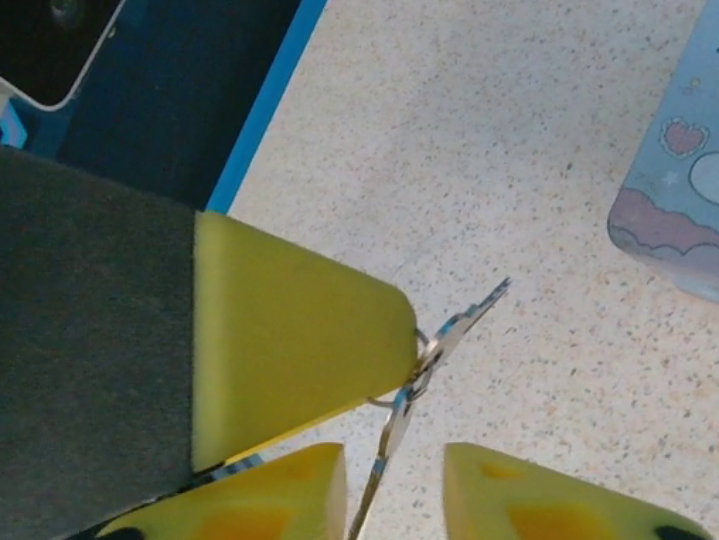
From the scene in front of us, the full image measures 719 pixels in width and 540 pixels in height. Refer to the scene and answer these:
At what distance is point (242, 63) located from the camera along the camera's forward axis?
2.243 feet

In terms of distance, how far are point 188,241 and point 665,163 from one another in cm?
20.3

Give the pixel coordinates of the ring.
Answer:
[423, 374]

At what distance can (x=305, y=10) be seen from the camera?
68.1cm

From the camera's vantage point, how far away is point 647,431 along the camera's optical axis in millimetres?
258

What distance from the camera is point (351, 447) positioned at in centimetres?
39.4

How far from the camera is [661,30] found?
1.028 feet

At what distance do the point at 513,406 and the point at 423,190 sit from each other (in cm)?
17.8

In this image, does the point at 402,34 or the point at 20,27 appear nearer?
the point at 20,27

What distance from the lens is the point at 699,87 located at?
211mm

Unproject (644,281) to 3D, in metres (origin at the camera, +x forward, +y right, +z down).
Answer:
(0.280, 0.148, 0.006)

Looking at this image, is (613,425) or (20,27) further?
(613,425)

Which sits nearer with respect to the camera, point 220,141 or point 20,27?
point 20,27

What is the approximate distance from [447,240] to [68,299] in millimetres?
329

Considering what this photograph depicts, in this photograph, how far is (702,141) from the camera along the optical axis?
0.205m

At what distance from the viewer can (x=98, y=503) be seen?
0.071 m

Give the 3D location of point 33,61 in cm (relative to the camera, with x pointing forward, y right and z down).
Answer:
(11.4, -6.6, -4.2)

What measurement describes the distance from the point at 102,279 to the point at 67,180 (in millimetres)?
15
